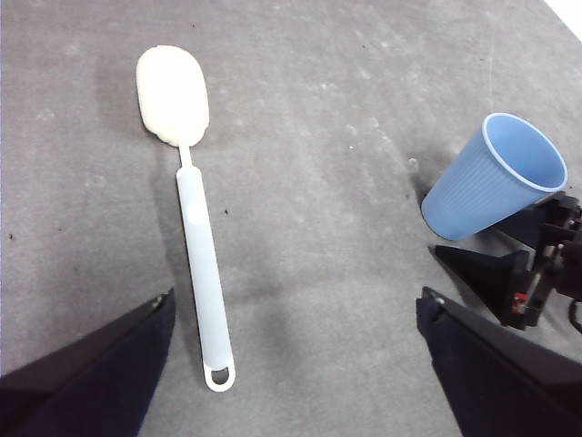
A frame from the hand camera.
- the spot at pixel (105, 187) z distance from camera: 12.2 in
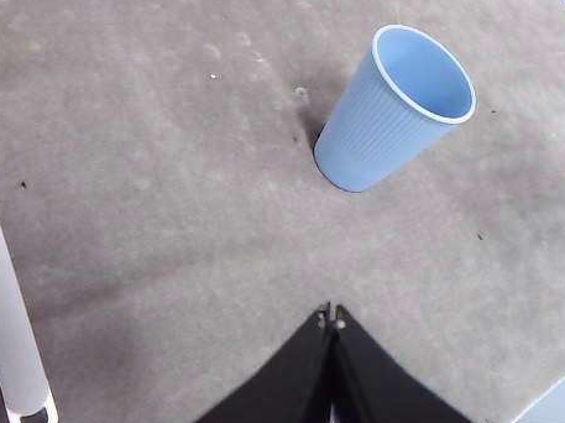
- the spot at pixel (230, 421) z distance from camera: 3.2 in
